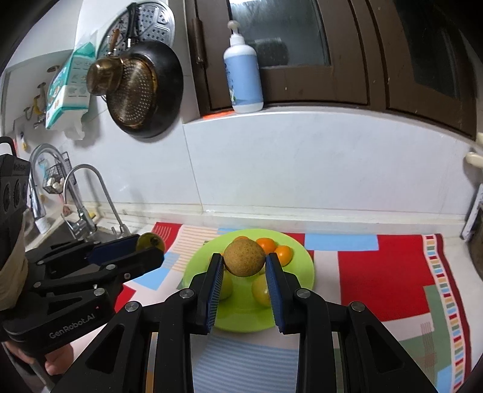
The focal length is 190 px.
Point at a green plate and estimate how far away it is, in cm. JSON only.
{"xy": [240, 314], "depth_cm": 23.8}
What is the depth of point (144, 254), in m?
0.124
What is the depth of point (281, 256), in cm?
30.2
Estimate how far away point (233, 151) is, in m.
0.340
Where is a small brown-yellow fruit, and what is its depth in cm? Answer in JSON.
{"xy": [244, 257], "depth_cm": 11.2}
